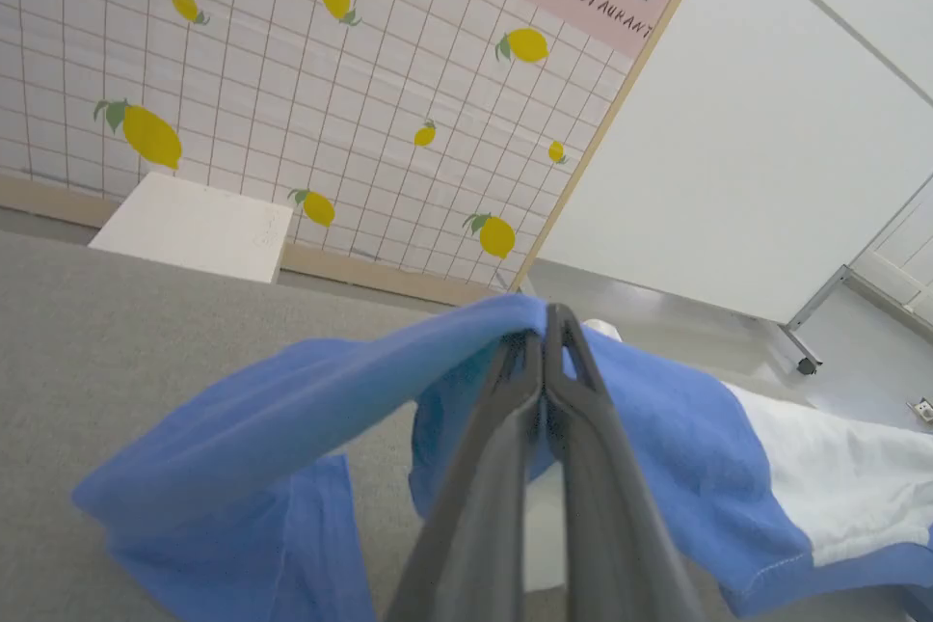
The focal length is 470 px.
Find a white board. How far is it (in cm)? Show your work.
Pixel: (772, 146)
Edges: (691, 297), (843, 31)
Apparent size = sqrt((843 - 691)**2 + (297 - 31)**2) = 306 px
Actual size ~ 78.5 cm
Depth = focal length * actual size / apparent size = 470 * 78.5 / 306 = 120.6 cm
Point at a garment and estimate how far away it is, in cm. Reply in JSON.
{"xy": [815, 502], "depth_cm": 18.1}
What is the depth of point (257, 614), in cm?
21.2
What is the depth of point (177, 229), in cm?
68.8
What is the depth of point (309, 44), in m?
0.69
